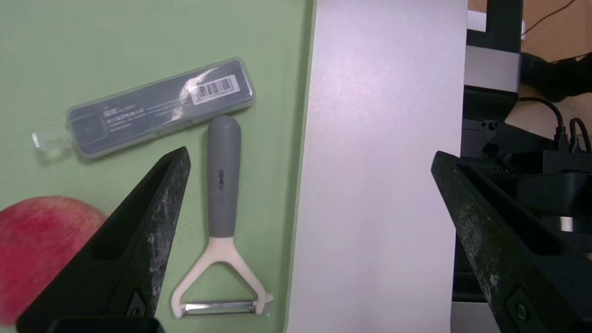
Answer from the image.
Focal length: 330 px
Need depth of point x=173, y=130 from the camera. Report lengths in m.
0.232

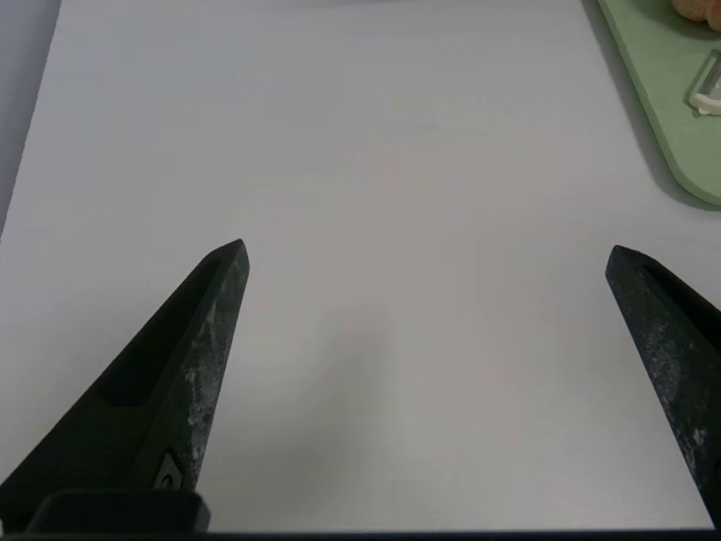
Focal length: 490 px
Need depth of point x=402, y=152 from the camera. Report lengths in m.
0.316

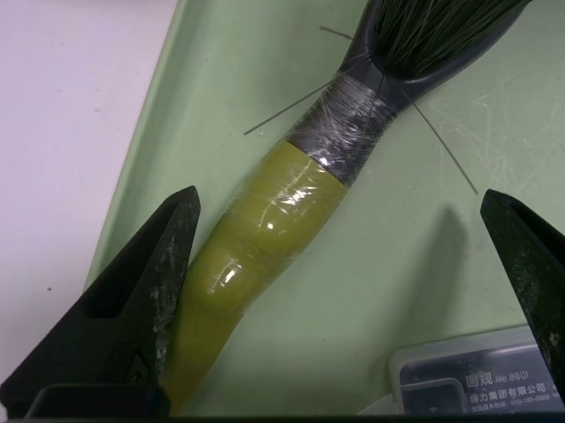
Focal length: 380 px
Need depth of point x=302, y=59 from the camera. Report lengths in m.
0.143

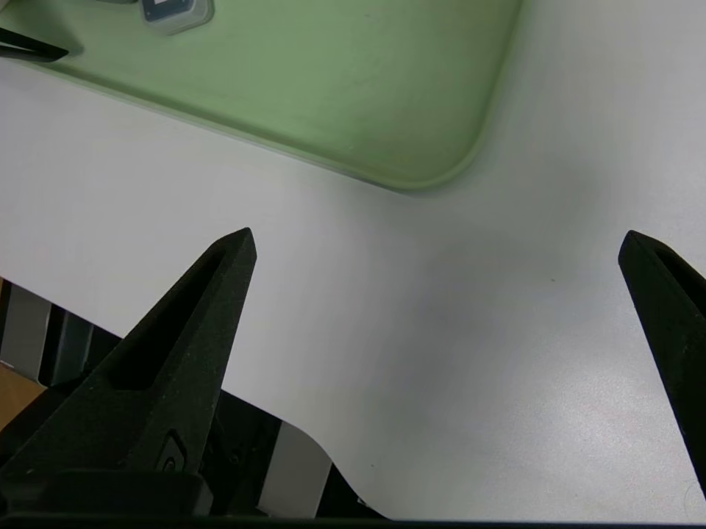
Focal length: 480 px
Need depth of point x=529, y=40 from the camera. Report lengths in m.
0.200

